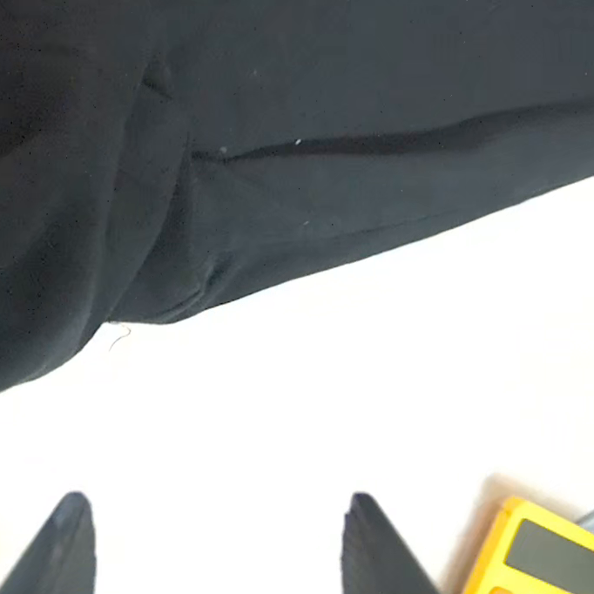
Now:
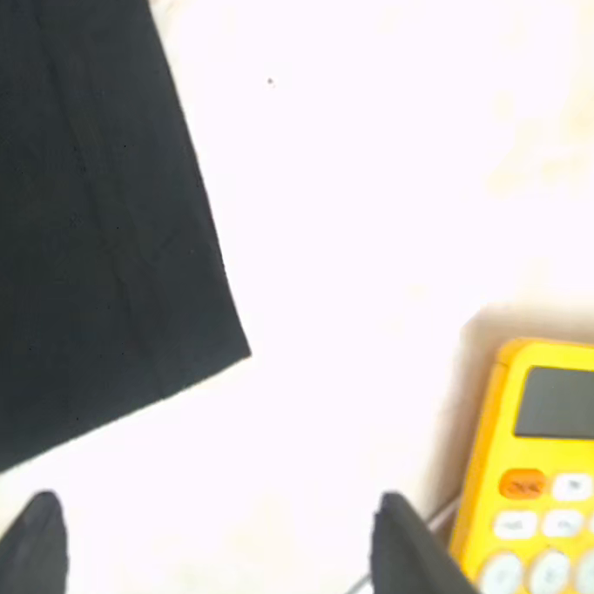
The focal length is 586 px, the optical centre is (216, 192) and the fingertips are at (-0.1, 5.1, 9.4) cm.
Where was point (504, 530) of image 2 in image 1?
out of view
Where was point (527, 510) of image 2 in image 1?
out of view
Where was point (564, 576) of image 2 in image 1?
out of view
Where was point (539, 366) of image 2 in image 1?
[527, 519]
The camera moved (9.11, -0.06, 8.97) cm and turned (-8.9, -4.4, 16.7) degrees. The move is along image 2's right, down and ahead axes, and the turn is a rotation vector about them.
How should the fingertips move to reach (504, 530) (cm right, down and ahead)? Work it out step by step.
In image 1: out of view, so can't triangulate
Depth ≈ 17.5 cm
Right of the camera ≈ 8.7 cm
Down from the camera ≈ 9.5 cm
From the fingertips = (right, down, depth) - fingertips = (8.7, 9.5, 17.5) - (-0.1, 5.1, 9.4) = (8.8, 4.4, 8.1) cm
Between the fingers? no
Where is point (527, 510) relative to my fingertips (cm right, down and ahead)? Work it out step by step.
In image 1: out of view, so can't triangulate
Depth ≈ 17.7 cm
Right of the camera ≈ 9.4 cm
Down from the camera ≈ 9.0 cm
From the fingertips = (right, down, depth) - fingertips = (9.4, 9.0, 17.7) - (-0.1, 5.1, 9.4) = (9.5, 3.9, 8.3) cm
Between the fingers? no
